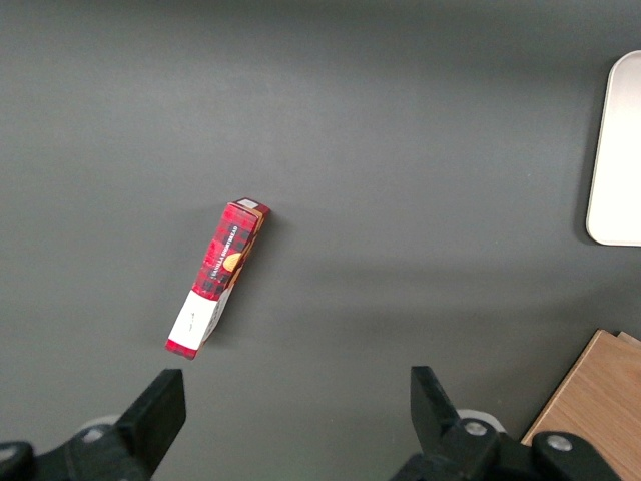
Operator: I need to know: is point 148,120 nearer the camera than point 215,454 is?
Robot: Yes
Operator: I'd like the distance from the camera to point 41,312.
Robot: 57.3 centimetres
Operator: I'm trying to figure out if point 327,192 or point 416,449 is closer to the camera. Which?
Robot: Point 327,192
